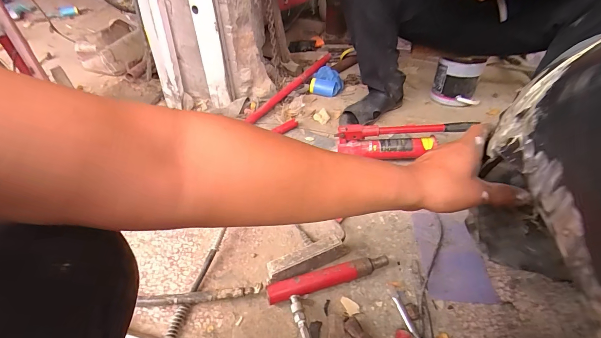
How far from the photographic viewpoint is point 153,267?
2.258 feet

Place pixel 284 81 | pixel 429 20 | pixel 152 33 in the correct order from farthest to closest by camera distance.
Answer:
pixel 284 81
pixel 152 33
pixel 429 20

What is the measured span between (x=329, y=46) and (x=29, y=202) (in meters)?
1.534

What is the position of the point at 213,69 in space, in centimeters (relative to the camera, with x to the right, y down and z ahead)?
(-31.6, -36.3, 111.2)

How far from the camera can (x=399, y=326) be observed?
1.919ft

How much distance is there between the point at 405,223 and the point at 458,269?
15.3cm

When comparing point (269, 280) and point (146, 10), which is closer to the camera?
point (269, 280)

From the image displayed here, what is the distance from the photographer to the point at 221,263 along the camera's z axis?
0.695m

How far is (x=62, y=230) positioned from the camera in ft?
0.827

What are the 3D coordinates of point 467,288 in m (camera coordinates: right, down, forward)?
(0.345, 0.249, 0.632)

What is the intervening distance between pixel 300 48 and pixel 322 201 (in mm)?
1518

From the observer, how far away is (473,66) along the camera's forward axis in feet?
3.485

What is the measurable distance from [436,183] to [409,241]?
0.442 metres

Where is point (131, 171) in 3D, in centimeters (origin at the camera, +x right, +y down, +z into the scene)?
(-11.2, 0.2, 20.2)

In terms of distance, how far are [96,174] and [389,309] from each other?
0.590 meters

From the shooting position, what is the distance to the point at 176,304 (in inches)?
24.56

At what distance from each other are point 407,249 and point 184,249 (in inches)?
20.73

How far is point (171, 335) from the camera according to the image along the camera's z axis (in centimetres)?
58.6

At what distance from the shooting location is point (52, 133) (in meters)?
0.171

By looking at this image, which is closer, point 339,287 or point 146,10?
point 339,287

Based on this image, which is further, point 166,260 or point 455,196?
point 166,260

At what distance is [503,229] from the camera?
428 millimetres

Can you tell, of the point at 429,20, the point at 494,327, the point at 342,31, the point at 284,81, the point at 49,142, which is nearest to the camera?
the point at 49,142
